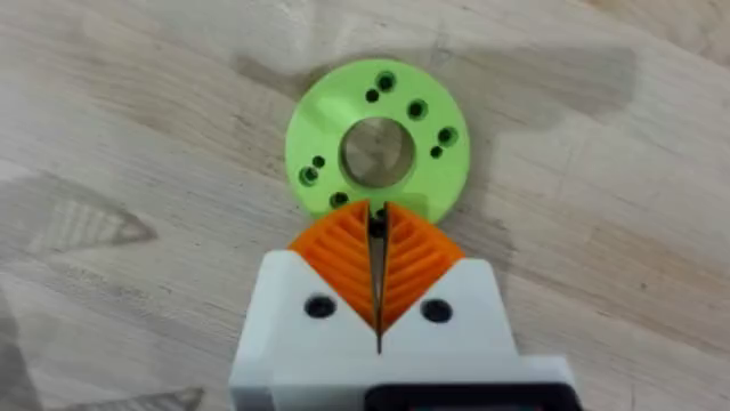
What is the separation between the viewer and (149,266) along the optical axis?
234 millimetres

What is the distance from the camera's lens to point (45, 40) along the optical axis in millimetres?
209

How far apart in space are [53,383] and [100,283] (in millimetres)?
76

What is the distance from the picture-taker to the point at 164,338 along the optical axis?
244mm

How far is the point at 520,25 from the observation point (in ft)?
0.669

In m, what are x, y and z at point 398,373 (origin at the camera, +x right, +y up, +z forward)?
(0.007, -0.045, 0.108)

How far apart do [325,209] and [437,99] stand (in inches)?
2.94

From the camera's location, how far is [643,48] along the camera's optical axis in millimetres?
205

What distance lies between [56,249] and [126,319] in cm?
5.4

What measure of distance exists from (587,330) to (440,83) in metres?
0.163

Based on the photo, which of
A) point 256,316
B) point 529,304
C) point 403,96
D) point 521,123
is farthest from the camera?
point 529,304

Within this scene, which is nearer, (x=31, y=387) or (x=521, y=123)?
(x=521, y=123)

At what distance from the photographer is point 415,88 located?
192mm

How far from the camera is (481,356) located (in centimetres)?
11.6

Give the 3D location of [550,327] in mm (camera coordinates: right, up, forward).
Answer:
(103, -73, 239)

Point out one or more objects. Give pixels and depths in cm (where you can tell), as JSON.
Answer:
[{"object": "green disc", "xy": [376, 144], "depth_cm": 21.6}, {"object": "screw", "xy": [374, 224]}]

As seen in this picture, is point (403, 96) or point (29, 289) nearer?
point (403, 96)

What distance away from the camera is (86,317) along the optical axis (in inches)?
9.54
